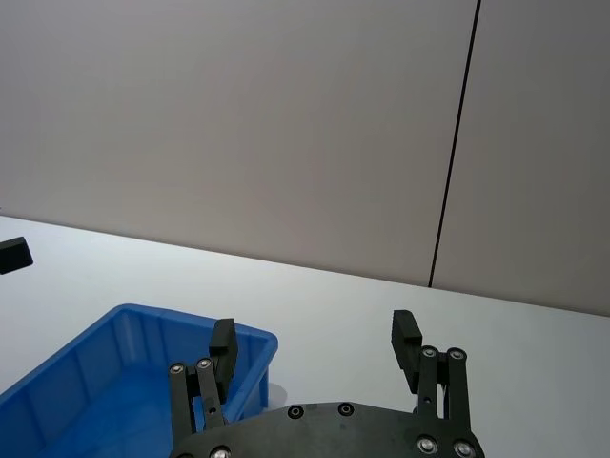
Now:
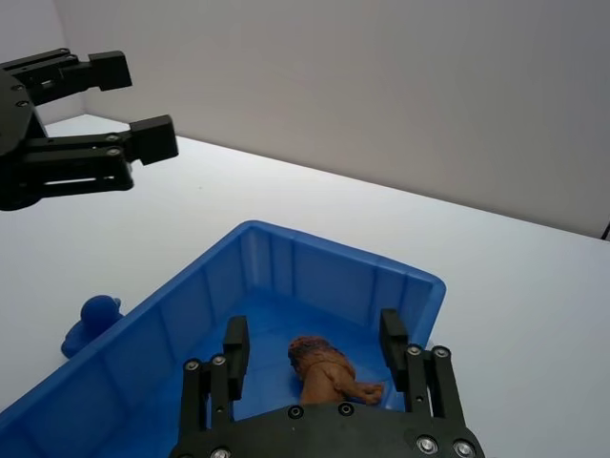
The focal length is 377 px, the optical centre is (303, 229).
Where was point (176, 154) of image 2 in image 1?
[32, 262]
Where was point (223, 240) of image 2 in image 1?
[95, 325]
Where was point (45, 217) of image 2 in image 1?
out of view
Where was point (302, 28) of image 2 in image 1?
[176, 134]
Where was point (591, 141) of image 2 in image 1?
[399, 214]
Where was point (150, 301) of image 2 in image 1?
[18, 388]
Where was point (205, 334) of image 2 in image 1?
[79, 413]
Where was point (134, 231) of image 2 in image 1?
[13, 326]
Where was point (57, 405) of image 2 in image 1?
out of view
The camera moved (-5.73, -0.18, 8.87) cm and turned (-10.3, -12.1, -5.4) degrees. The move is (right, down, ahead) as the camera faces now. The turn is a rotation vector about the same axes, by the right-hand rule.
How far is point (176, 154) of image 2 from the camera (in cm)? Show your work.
In image 1: (32, 262)
Lens distortion: small
Corrected for the turn = (32, 262) rotated by (10.3, 12.1, 5.4) degrees = (138, 175)
Disparity in x = 138 - 176 = -38 px
Pixels from centre = 138 - 303 = -165 px
Depth = (focal length * move right - pixels from centre * move ahead) / disparity = (377 * (-5.73) - (-165) * 8.87) / (-38) = (-2160.21 - (-1463.55)) / (-38) = -696.66 / (-38) = 18.3 cm
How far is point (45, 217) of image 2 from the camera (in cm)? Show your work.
In image 1: out of view, so can't triangulate
Depth ~ 47.7 cm
